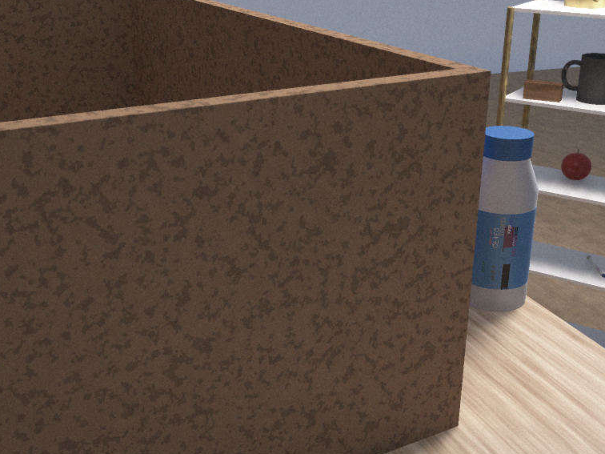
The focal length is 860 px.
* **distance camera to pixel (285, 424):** 35.2 centimeters
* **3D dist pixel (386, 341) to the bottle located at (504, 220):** 16.5 centimeters
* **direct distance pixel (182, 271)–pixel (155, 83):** 36.8 centimeters
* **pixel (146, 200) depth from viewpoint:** 28.7 centimeters
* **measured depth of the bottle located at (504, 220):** 50.0 centimeters
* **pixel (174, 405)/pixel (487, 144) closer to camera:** pixel (174, 405)
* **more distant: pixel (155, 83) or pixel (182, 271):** pixel (155, 83)
